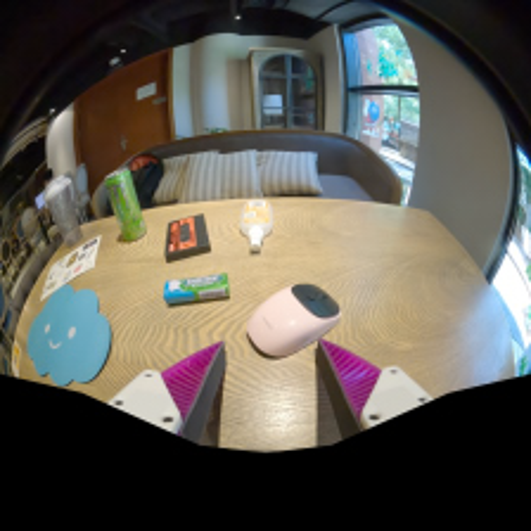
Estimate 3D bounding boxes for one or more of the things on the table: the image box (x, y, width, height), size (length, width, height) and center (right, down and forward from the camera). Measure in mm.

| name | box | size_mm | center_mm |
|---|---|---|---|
| pink hair removal device | [247, 284, 94, 74] | [98, 58, 32] | [31, 58, 209] |

